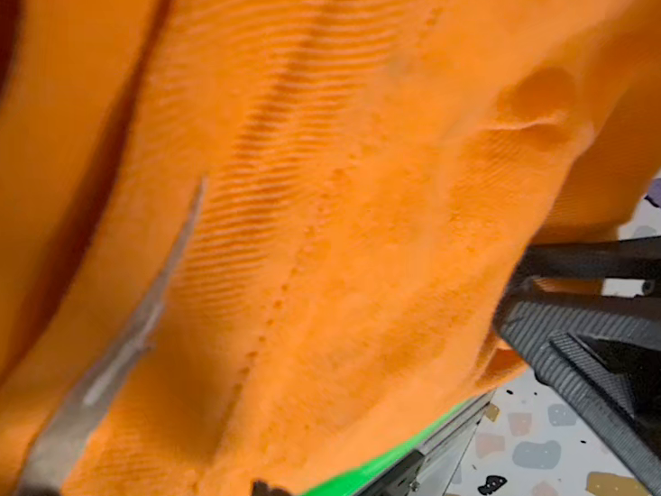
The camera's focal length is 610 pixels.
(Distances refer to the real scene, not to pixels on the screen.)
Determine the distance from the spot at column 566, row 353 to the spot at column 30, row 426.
0.173 m.
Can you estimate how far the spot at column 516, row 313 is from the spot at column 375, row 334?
0.079 m.
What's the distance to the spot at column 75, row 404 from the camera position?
0.086 m.
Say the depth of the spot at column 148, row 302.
0.085 m.
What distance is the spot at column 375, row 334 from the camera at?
0.145 m.
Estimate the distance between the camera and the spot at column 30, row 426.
0.082 m.
